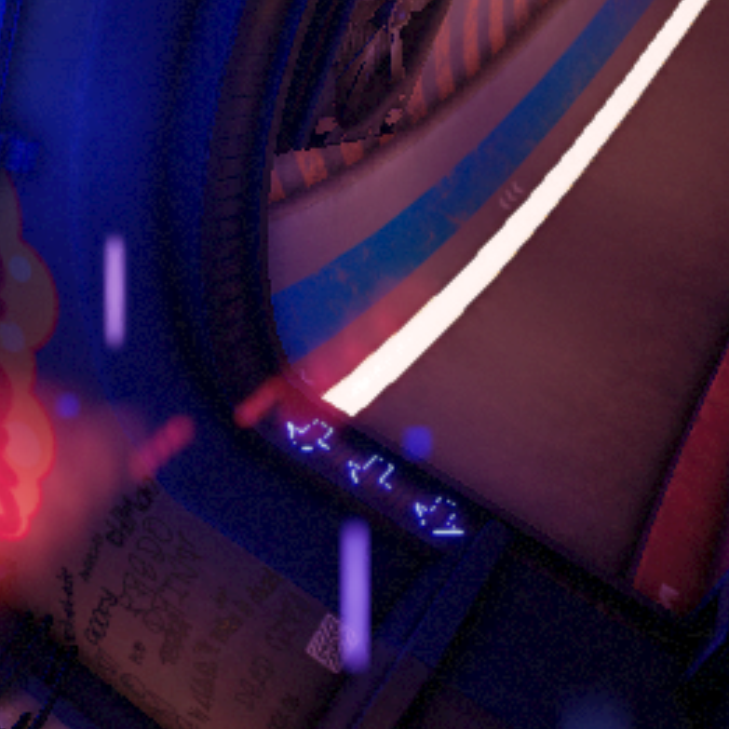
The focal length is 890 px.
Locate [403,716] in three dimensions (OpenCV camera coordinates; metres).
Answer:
(0.48, 5.01, 12.62)

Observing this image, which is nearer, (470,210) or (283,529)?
(283,529)

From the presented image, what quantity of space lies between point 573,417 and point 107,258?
13208 millimetres

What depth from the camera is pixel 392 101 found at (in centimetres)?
2143

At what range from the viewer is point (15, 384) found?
14.7 m

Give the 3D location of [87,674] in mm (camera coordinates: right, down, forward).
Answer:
(-5238, 5854, 15851)

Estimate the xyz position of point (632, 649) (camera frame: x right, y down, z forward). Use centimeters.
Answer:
(419, 466, 1510)

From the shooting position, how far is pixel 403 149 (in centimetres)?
2452

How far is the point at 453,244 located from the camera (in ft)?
87.9

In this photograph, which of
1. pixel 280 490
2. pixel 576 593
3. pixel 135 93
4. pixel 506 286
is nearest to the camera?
pixel 135 93

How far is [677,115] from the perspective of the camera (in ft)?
112

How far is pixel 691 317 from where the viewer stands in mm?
28097

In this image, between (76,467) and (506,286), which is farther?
(506,286)

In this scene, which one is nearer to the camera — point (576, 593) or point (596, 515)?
point (576, 593)

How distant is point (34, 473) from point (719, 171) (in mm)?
26176

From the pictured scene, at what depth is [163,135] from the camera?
1512 cm

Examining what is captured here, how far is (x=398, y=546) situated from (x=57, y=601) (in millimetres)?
6413

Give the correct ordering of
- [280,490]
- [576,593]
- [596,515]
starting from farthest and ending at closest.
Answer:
[596,515], [576,593], [280,490]

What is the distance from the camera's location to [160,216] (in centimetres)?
1555

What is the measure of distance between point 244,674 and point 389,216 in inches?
537

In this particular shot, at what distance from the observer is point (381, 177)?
77.4ft

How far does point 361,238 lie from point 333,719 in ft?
41.9

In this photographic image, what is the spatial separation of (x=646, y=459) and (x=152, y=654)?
13.1 metres
